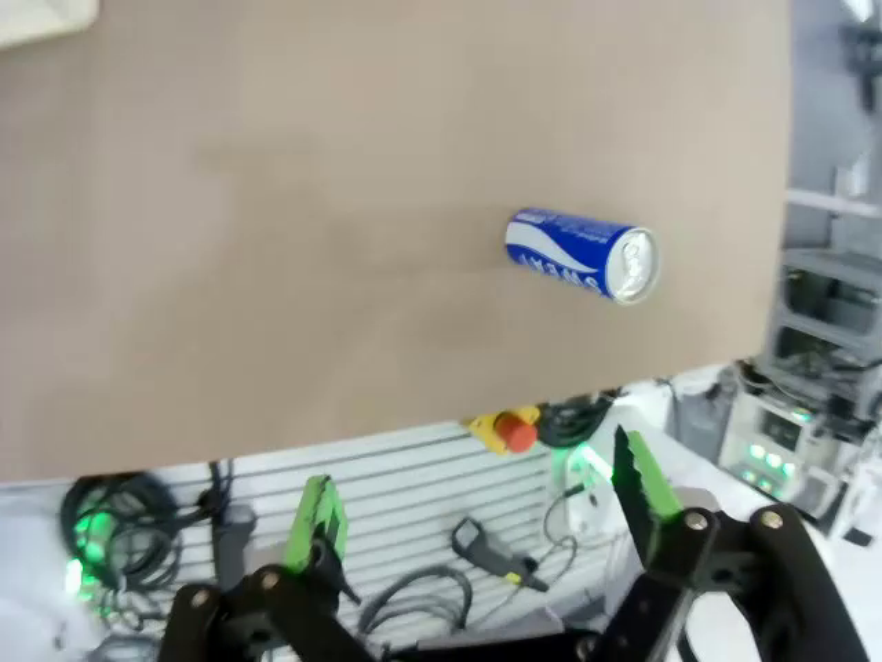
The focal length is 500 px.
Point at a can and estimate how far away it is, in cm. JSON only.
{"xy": [608, 258], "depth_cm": 30.3}
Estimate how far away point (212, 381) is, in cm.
34.9
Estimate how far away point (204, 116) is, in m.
0.290
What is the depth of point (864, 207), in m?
1.466
